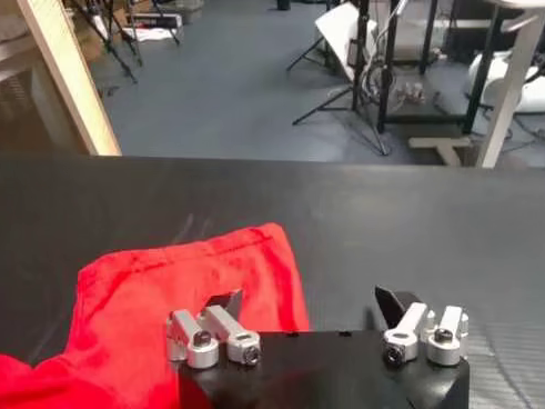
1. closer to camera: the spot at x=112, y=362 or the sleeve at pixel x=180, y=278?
the spot at x=112, y=362
